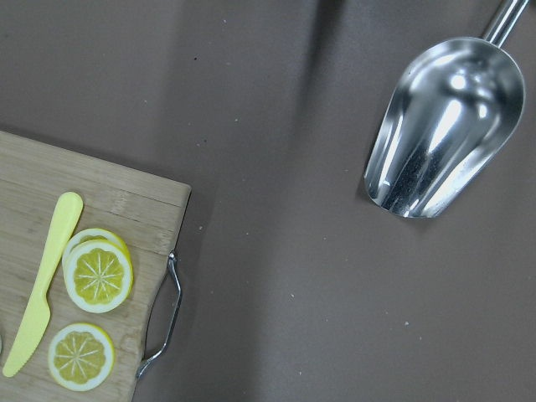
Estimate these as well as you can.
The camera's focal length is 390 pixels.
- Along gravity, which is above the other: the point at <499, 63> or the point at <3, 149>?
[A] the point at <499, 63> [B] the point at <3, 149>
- [A] the point at <499, 63>
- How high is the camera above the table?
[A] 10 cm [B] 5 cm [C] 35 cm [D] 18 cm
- [C] 35 cm
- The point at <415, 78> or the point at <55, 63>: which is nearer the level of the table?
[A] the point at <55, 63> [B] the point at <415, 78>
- [A] the point at <55, 63>
